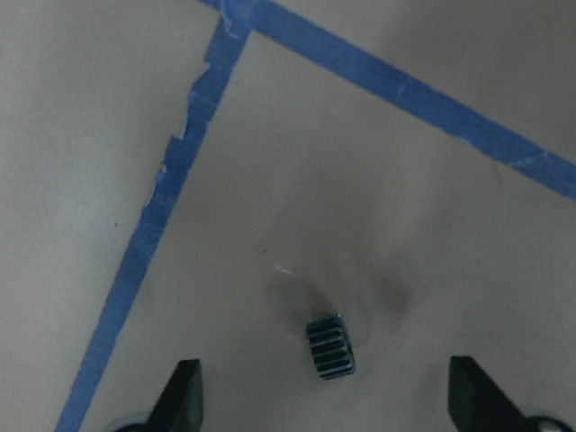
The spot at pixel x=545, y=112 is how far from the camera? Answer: 13cm
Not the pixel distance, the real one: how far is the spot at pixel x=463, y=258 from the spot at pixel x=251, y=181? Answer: 8cm
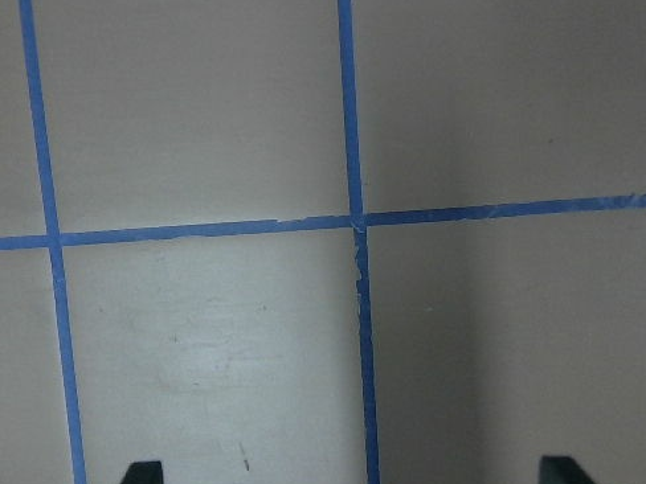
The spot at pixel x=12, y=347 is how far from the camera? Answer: 49cm
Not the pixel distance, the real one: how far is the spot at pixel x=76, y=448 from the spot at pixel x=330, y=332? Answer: 23cm
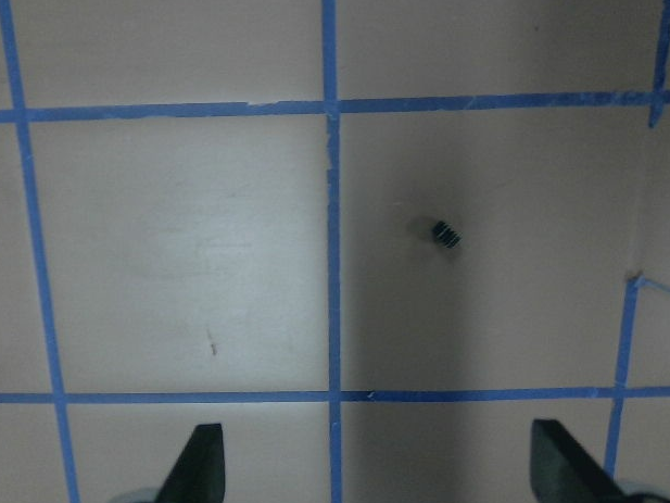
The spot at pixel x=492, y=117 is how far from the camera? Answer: 38cm
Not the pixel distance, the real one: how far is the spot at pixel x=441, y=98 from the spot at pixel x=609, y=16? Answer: 13cm
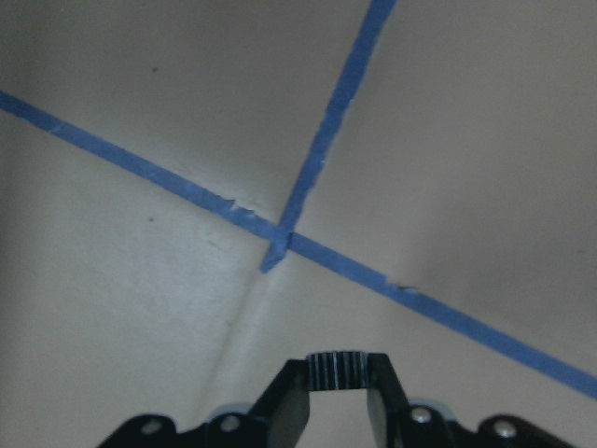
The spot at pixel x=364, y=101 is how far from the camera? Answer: 20cm
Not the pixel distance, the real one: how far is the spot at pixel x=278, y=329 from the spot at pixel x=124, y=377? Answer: 11cm
